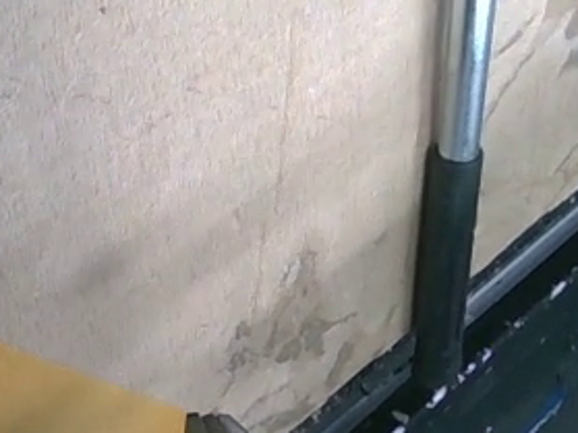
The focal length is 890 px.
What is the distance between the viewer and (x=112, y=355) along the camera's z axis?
0.178 meters

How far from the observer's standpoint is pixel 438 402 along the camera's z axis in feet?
0.983

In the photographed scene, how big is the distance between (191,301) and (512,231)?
143 mm

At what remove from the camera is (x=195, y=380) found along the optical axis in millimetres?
203

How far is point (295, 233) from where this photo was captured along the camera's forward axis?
0.691 feet

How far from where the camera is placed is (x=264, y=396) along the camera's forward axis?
227 millimetres

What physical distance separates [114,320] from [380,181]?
0.273 ft

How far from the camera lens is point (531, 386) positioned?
35.2 cm

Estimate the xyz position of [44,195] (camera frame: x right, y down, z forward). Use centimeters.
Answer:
(-4.2, -0.4, 15.0)

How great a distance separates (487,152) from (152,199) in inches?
5.00

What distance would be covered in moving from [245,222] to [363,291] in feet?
0.199

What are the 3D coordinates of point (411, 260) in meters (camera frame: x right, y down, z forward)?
(0.032, 0.013, 0.258)

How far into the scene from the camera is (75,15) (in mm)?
142

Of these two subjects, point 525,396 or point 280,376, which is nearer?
point 280,376

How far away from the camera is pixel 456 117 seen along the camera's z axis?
0.229 m

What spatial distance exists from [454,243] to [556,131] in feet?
0.224

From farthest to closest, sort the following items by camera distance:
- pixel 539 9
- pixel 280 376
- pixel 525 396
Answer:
pixel 525 396
pixel 539 9
pixel 280 376

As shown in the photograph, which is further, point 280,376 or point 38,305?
point 280,376

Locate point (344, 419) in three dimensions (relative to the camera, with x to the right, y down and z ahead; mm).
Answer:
(16, 60, 268)

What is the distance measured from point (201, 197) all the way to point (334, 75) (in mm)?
42

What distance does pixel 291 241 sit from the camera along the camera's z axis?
0.690 feet

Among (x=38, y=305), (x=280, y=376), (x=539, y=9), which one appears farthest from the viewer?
(x=539, y=9)
